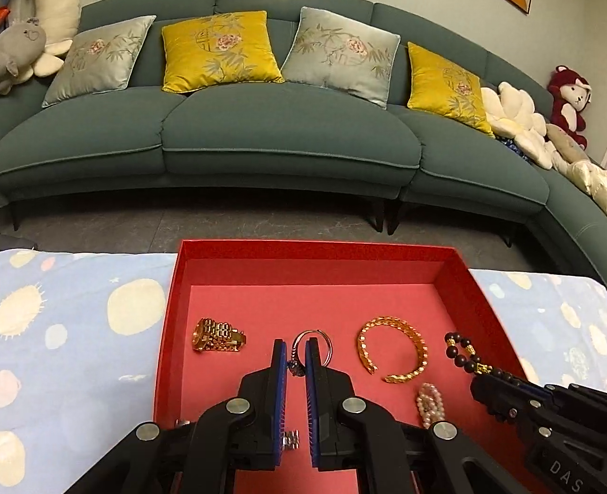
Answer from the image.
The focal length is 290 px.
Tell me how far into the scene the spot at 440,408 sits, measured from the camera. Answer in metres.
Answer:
0.161
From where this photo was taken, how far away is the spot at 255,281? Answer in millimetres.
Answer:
238
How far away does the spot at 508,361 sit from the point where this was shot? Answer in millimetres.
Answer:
170
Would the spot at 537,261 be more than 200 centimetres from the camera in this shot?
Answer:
no
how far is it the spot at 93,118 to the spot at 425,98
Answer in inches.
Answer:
45.6
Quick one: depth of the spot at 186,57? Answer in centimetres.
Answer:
80.2
